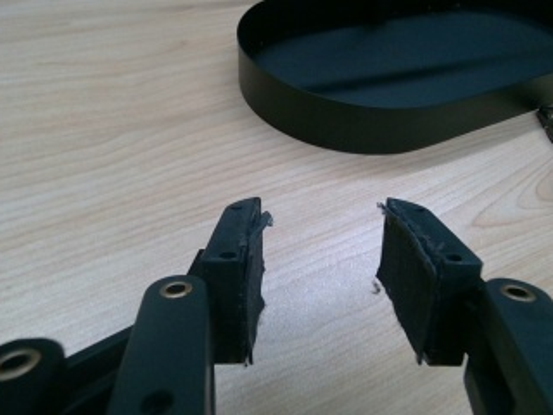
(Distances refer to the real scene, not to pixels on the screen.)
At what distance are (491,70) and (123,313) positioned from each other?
0.944 feet

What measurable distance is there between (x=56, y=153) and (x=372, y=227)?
16.2 centimetres

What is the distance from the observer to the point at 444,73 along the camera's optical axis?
0.263 m

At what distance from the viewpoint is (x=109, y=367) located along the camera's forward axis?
0.212 ft

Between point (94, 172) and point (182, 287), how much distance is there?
0.139m

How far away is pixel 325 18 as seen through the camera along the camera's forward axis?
292mm

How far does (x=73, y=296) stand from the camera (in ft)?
0.469

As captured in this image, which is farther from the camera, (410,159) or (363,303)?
(410,159)

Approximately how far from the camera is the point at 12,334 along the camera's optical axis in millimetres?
132

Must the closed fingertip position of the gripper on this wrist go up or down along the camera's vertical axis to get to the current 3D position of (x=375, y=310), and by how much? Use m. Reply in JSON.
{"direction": "down", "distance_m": 0.033}

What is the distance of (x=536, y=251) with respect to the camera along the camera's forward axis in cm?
16.7

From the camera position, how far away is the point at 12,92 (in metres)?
0.225

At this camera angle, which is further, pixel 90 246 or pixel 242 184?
pixel 242 184

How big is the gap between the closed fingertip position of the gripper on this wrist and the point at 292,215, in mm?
62

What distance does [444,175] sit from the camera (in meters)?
0.197

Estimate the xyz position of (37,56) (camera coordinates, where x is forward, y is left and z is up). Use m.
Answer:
(0.253, 0.159, 0.101)

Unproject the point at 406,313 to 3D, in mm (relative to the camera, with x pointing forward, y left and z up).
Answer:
(86, -30, -25)

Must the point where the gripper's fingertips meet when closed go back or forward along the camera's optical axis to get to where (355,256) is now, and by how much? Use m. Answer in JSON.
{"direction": "forward", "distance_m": 0.048}

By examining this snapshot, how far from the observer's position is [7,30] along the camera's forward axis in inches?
10.75

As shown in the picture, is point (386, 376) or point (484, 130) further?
point (484, 130)

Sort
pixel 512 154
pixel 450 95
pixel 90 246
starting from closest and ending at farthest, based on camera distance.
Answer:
1. pixel 90 246
2. pixel 512 154
3. pixel 450 95

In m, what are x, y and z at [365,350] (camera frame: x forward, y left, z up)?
(0.135, -0.032, -0.052)

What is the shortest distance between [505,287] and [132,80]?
0.238 metres

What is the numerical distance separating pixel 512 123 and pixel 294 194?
15.5cm

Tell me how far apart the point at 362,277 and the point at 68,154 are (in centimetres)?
15.6

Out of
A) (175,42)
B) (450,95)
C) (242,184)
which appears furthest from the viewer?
(175,42)

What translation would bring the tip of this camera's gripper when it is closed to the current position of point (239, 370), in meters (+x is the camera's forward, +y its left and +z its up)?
(0.016, 0.026, -0.048)
